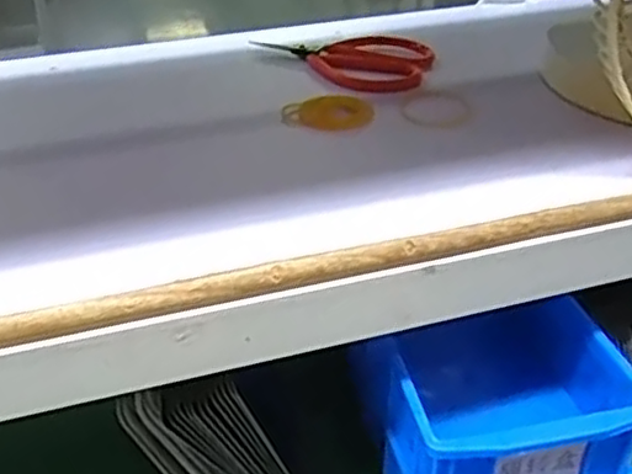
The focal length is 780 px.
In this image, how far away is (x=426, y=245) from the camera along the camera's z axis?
38.6 cm

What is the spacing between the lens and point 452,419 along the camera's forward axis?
50.1 centimetres

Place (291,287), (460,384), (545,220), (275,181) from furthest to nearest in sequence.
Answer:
(460,384)
(275,181)
(545,220)
(291,287)

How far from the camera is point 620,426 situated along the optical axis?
1.412 ft

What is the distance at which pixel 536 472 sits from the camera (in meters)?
0.449

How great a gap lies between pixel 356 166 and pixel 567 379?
0.208 m

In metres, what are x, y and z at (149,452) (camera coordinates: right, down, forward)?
(-0.104, 0.133, 0.494)

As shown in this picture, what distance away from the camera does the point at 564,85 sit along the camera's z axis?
0.534 meters

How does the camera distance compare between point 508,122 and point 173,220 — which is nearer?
point 173,220

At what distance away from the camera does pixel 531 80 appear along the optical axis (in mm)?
538

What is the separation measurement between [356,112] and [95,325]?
0.739ft

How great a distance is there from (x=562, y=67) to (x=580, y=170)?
0.113 metres

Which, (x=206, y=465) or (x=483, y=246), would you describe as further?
(x=206, y=465)

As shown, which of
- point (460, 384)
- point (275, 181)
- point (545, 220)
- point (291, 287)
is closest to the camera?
point (291, 287)

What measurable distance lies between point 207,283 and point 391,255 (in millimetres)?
90

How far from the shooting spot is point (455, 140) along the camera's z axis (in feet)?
1.557

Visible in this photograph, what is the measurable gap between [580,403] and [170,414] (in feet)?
0.860

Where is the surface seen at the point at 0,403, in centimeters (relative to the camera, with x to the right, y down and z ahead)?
(-14.2, 7.4, 35.4)

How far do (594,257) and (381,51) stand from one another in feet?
0.711

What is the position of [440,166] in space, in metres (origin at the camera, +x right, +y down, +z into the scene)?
(0.073, -0.042, 0.461)

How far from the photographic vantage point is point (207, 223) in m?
0.448

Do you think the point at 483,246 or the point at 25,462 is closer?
the point at 483,246

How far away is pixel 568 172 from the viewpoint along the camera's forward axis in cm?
44.7
